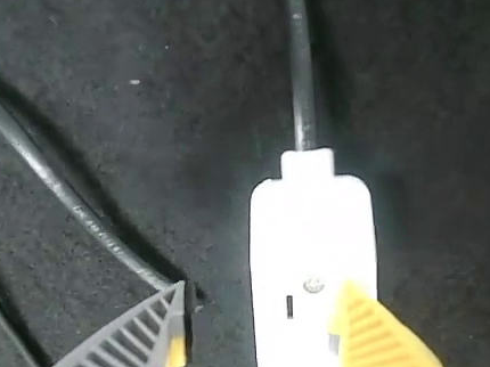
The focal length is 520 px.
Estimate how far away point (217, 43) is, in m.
0.13
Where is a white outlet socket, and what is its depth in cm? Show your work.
Position in the image: (311, 261)
Edge pixels: (250, 267), (376, 263)
Size in pixels = √((376 − 250)² + (267 − 263)²) = 126 px
Actual size ≈ 3.0 cm
Depth = focal length × actual size / size in pixels = 520 × 3.0 / 126 = 12.4 cm
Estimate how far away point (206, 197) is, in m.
0.14
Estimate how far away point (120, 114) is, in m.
0.14
